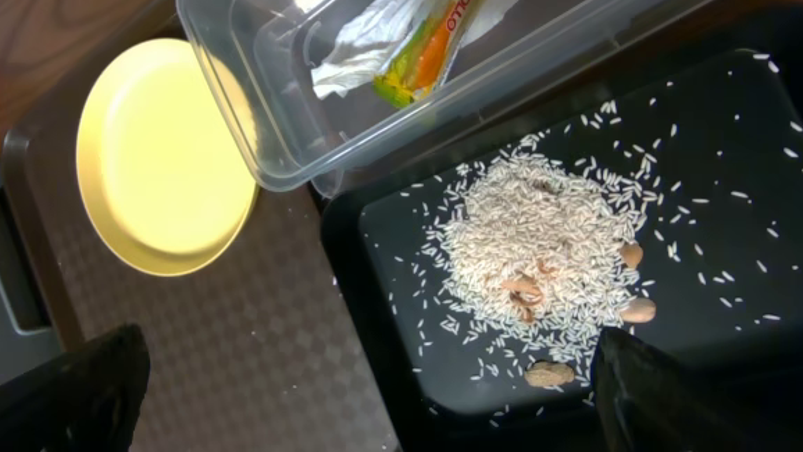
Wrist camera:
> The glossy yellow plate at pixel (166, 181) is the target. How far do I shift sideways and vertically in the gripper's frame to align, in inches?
Left 6.5 inches / down 2.7 inches
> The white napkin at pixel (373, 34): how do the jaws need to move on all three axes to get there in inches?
Right 0.2 inches / up 1.9 inches / forward 9.1 inches
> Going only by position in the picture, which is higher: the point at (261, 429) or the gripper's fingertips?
The gripper's fingertips
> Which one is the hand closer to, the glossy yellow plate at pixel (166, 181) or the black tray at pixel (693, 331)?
The black tray
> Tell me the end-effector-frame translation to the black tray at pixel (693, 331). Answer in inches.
Right 7.1 inches / down 3.8 inches / forward 4.9 inches
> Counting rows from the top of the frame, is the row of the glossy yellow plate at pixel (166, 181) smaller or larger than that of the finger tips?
Smaller
